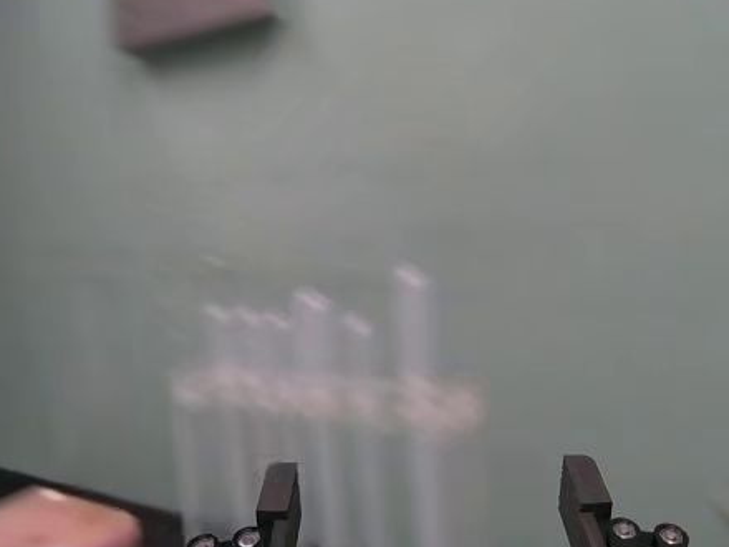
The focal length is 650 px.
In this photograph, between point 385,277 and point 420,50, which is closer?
point 420,50

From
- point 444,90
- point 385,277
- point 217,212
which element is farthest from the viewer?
point 217,212

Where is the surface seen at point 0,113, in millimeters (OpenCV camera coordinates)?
(-600, -265, 1087)

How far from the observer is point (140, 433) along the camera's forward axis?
1023 mm

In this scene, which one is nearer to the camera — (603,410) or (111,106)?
(603,410)

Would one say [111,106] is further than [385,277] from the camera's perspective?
Yes

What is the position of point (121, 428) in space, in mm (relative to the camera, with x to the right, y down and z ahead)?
(-381, 243, 1045)

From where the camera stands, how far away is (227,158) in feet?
2.792

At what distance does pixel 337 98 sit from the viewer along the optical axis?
753 millimetres

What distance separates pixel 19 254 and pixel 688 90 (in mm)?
1039

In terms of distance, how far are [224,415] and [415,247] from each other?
0.411 m

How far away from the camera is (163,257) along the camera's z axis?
3.083 ft

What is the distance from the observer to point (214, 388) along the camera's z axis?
346 mm

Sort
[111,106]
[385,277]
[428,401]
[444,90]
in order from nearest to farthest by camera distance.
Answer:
[428,401]
[444,90]
[385,277]
[111,106]

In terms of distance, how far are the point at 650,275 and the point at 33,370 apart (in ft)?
3.313

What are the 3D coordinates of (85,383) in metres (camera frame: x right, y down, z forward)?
(-0.451, 0.178, 1.076)

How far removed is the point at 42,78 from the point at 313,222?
549mm

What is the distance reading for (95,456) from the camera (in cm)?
109.2

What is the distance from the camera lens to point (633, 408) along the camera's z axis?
0.632 meters

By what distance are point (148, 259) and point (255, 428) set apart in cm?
67.1

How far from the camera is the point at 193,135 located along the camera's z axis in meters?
0.876

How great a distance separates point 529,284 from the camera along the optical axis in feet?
2.194

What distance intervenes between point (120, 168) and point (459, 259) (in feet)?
1.777
